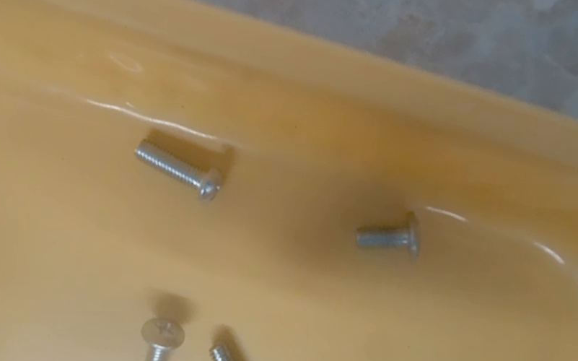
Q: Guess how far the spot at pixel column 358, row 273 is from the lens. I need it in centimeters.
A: 13.3 centimeters
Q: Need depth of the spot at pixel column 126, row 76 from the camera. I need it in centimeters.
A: 11.7 centimeters
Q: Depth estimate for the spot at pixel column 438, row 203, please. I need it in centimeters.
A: 13.1 centimeters
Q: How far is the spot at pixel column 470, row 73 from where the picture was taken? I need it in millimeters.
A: 134 millimeters
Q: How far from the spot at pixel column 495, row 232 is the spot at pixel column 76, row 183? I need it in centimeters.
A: 11.2 centimeters
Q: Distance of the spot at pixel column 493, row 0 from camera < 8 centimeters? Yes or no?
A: no
